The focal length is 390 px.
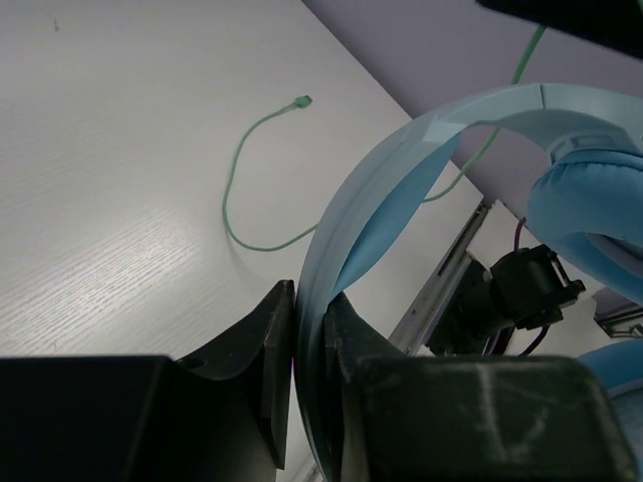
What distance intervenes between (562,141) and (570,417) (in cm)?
14.0

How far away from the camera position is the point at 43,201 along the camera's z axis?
33.6 cm

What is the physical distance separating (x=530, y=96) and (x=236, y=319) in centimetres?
31.5

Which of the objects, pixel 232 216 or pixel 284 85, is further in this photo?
pixel 284 85

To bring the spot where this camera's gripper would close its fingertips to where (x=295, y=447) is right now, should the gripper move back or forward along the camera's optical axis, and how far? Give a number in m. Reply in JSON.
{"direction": "forward", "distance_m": 0.197}

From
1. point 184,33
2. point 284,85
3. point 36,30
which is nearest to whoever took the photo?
point 36,30

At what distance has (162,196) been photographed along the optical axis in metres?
0.396

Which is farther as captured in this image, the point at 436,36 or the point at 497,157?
the point at 497,157

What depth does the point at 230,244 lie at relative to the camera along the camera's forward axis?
0.410 meters

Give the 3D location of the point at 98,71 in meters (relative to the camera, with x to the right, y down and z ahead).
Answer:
(-0.249, -0.193, 0.429)

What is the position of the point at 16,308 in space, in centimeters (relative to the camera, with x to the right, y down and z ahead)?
(-23.0, 4.6, 29.1)

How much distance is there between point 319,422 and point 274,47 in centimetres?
62.5

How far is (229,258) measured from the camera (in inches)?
15.80

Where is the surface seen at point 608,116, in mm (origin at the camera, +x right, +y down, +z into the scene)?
(90, -41, 123)

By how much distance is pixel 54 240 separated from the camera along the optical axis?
32.6cm

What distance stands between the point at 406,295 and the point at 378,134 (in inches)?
11.35

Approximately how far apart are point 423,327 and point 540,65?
442 millimetres

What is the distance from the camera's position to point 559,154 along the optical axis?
14.7 cm

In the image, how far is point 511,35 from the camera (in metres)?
0.596

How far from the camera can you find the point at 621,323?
73.2cm

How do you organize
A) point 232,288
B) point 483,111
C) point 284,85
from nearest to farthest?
point 483,111 → point 232,288 → point 284,85

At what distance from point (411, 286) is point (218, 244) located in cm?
25.7

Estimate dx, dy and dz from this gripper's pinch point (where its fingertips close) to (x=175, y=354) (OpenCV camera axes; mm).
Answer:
(-121, 76, 182)

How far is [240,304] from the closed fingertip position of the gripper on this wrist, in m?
0.250

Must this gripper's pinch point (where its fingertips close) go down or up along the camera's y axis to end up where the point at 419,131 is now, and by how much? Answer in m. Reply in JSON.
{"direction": "up", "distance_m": 0.052}

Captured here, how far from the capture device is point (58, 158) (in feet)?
1.184

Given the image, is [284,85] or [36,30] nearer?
[36,30]
